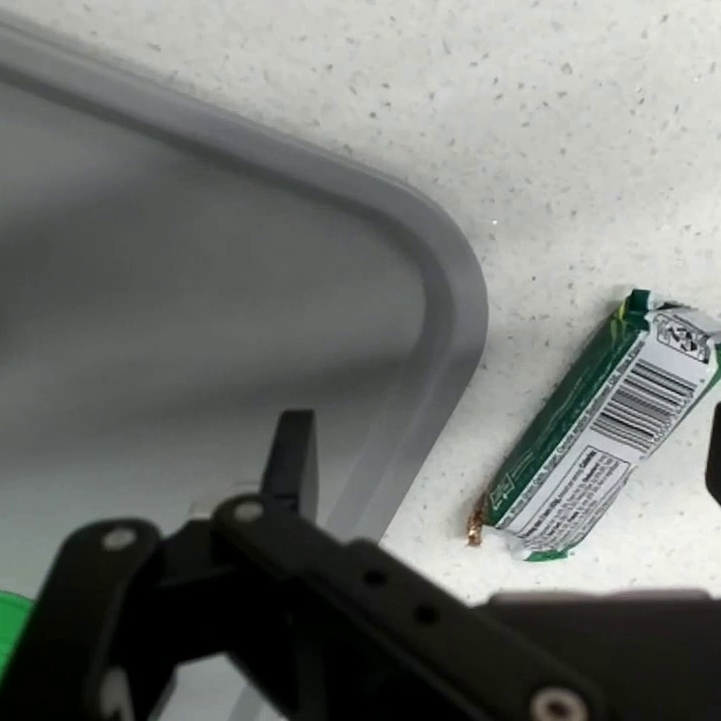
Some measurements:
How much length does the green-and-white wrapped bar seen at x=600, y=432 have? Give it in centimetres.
Somewhere around 11.3 cm.
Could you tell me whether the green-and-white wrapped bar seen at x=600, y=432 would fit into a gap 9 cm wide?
Yes
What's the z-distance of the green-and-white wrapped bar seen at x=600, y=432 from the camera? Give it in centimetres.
It's about 26.4 cm away.
